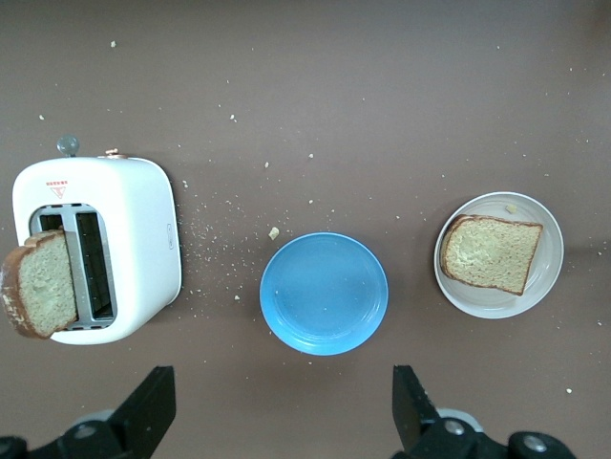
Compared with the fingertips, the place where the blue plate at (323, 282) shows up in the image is higher.
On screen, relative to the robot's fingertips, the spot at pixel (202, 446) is lower.
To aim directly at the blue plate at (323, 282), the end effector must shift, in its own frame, down.
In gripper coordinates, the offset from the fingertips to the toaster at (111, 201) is 21.1 centimetres to the left, 7.6 centimetres up and 25.4 centimetres forward.
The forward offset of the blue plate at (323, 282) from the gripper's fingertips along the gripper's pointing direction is 41.7 centimetres.
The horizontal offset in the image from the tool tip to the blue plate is 3.2 centimetres to the right.
